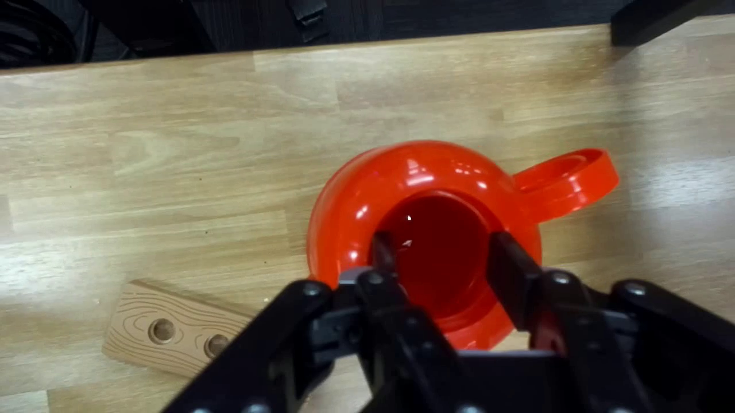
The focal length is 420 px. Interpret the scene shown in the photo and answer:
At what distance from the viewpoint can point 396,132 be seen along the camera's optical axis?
0.811 ft

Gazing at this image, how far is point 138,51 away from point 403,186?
460mm

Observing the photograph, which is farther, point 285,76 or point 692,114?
point 692,114

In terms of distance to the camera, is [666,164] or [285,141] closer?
[285,141]

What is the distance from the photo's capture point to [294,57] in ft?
0.789

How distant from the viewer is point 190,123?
0.769 ft

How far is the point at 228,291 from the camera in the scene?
9.34 inches

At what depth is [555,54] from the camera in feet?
0.849

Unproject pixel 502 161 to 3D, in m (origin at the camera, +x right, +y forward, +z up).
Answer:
(0.081, 0.255, 0.029)

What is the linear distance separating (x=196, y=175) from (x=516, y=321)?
0.181 meters

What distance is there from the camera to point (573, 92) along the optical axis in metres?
0.260

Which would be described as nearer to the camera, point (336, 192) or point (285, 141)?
point (336, 192)

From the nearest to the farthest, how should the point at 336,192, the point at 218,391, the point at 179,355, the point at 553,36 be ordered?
1. the point at 218,391
2. the point at 336,192
3. the point at 179,355
4. the point at 553,36

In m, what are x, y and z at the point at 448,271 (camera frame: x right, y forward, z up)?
(0.036, 0.190, -0.028)

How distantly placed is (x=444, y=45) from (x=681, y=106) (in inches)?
6.27

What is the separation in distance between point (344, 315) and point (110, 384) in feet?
0.613

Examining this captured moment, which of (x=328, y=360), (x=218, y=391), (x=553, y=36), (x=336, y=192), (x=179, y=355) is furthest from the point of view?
(x=553, y=36)

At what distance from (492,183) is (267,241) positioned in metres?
0.130

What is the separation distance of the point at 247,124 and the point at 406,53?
0.102 meters

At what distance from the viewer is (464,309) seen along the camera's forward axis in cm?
18.3

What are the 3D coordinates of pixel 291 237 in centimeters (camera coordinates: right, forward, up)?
(-4.4, 24.1, -1.6)

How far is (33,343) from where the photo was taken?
0.739 ft

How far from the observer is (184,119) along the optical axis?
0.768 feet
